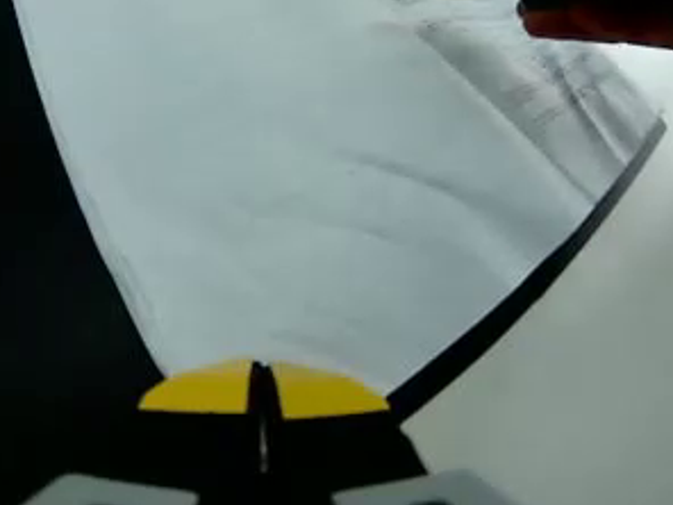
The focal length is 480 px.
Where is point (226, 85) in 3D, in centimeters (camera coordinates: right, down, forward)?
(-4.5, -6.8, 18.3)

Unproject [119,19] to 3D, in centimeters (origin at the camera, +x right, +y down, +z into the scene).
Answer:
(-10.1, -10.7, 18.9)

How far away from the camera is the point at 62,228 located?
0.439 ft

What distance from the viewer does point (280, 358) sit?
13.4cm

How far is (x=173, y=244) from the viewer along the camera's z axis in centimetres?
14.2

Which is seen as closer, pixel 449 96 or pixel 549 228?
pixel 549 228

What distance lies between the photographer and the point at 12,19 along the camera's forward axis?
17.1 cm

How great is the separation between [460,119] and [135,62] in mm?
147

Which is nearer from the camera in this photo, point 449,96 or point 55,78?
point 55,78

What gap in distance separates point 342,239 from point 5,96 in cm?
14.3

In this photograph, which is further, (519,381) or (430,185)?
(430,185)

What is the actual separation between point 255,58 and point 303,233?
92 millimetres

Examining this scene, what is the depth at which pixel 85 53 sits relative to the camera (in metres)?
0.17

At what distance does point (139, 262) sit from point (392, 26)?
18.7cm

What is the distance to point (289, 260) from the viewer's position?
15.1 centimetres

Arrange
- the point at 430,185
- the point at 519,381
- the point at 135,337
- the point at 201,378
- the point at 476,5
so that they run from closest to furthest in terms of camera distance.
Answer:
the point at 201,378, the point at 135,337, the point at 519,381, the point at 430,185, the point at 476,5

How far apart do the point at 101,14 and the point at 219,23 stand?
59mm

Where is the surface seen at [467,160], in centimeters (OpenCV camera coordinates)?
(5.6, -3.7, 19.5)

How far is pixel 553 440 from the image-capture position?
0.15 metres

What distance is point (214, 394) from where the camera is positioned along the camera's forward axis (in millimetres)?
96

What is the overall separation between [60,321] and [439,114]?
0.568 ft

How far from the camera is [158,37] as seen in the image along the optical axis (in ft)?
0.62

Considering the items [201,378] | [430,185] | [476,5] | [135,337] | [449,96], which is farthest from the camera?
[476,5]
